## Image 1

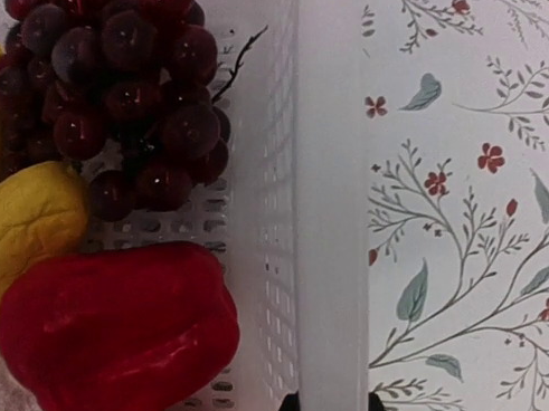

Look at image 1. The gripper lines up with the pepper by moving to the left.
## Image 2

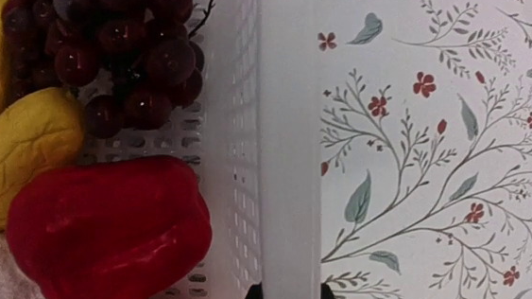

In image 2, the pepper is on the left.
